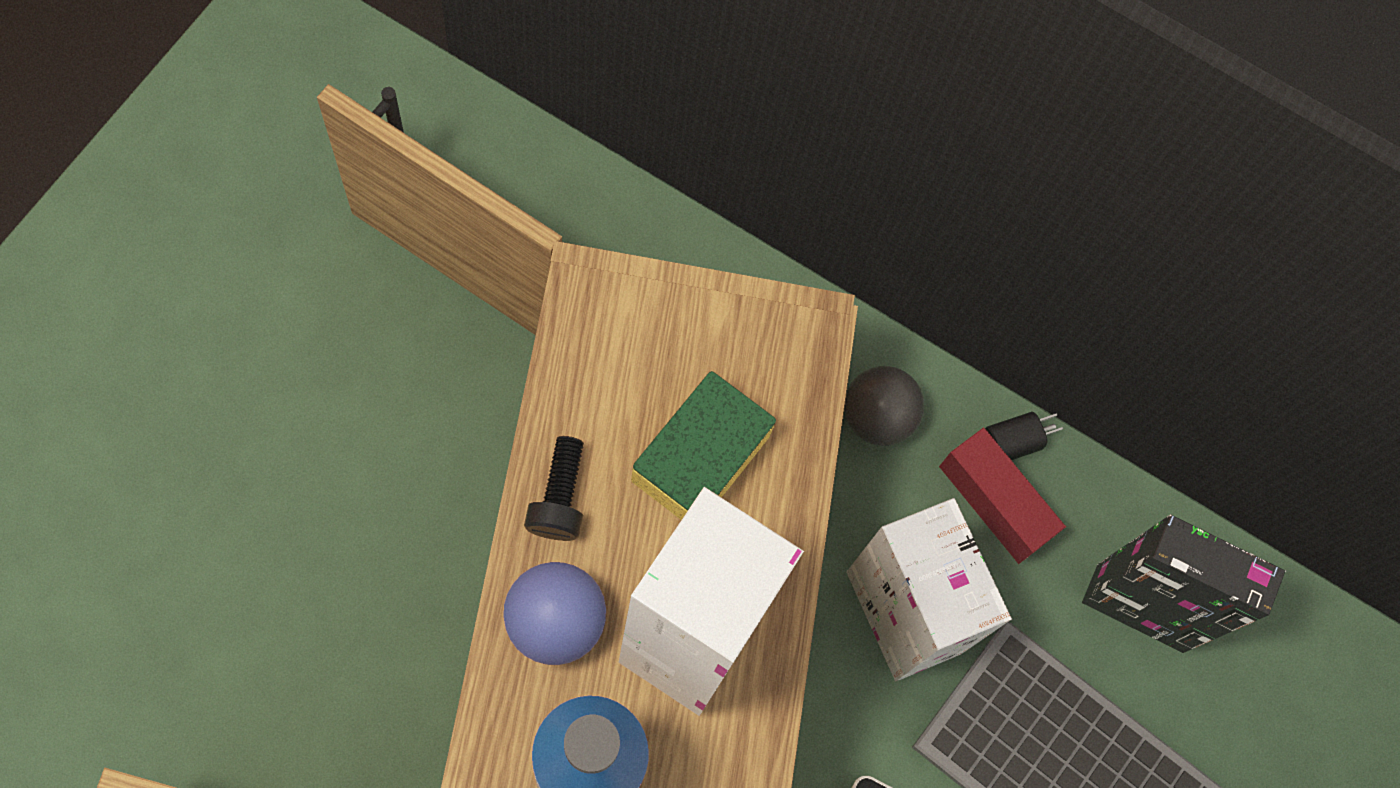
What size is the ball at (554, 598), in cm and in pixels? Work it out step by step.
True size ≈ 6.5 cm
Edges: (554, 562), (554, 664)
Size in the image = 664 - 562 = 102 px
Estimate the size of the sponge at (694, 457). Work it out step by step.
True size ≈ 9.5 cm
Edges: (659, 502), (745, 395)
Size in the image = sqrt((745 - 659)^2 + (502 - 395)^2) = 137 px
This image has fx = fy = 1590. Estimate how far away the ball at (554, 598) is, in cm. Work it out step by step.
Depth = focal length * true size / size in the image = 1590 * 6.5 / 102 = 101.3 cm
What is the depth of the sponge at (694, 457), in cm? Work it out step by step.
Depth = focal length * true size / size in the image = 1590 * 9.5 / 137 = 110.3 cm
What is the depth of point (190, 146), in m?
1.381
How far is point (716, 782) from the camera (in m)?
1.042
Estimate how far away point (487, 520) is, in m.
1.297
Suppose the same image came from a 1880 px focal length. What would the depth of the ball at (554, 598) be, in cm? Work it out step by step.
Depth = focal length * true size / size in the image = 1880 * 6.5 / 102 = 119.8 cm
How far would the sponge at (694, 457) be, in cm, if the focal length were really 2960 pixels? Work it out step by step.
Depth = focal length * true size / size in the image = 2960 * 9.5 / 137 = 205.3 cm
